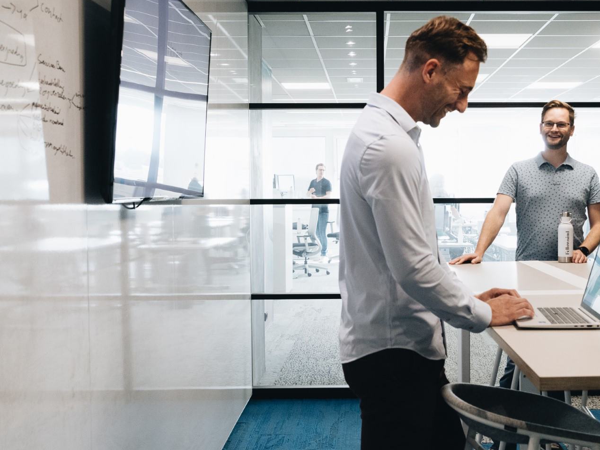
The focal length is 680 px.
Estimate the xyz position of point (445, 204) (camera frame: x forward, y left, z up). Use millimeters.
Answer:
(4541, -984, 136)

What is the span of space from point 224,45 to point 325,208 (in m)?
1.34

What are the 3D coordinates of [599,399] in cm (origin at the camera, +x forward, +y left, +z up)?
(432, -195, -114)

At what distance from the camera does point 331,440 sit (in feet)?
12.2

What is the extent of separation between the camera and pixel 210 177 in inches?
132

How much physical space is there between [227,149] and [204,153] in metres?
0.84

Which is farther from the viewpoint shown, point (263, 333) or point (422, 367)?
point (263, 333)

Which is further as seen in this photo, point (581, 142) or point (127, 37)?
point (581, 142)

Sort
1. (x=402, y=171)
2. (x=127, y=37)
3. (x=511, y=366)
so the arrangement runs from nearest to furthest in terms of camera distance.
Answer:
1. (x=402, y=171)
2. (x=127, y=37)
3. (x=511, y=366)

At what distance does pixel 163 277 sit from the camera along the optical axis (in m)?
2.62

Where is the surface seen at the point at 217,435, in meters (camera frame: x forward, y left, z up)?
(3.45, 0.41, -1.05)

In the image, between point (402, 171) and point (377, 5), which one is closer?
point (402, 171)

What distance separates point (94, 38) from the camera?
2.01 m

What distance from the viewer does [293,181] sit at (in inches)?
181

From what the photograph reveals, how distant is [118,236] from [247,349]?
2.29 metres

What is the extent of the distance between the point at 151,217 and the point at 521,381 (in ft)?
5.93

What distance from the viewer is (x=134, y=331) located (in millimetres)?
2313

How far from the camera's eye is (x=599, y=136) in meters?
4.45

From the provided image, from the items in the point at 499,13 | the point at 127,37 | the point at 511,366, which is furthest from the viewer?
the point at 499,13

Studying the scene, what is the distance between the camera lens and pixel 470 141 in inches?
177

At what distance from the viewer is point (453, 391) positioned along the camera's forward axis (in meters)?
1.74

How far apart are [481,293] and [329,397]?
2.70 metres

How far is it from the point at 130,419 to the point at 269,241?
2436 mm
